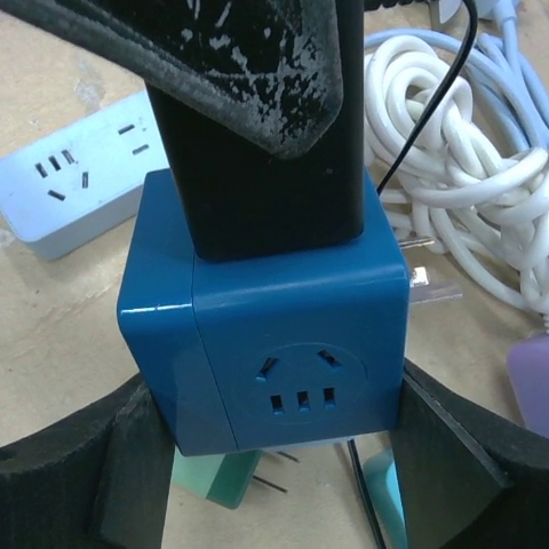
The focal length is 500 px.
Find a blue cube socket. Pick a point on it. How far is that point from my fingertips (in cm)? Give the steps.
Where the fingertips would meet: at (285, 369), depth ≈ 14.8 cm
Blue cube socket: at (263, 336), depth ≈ 10.2 cm
Forward = object depth - fingertip depth = 10.2 - 14.8 = -4.6 cm
Right of the fingertips ≈ -0.4 cm
Down from the fingertips ≈ -1.5 cm
Distance = √(forward² + right² + down²) = √((-4.6)² + (-0.4)² + (-1.5)²) = 4.9 cm
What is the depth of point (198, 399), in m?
0.112
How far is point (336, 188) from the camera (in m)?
0.090
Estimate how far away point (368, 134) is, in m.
0.207
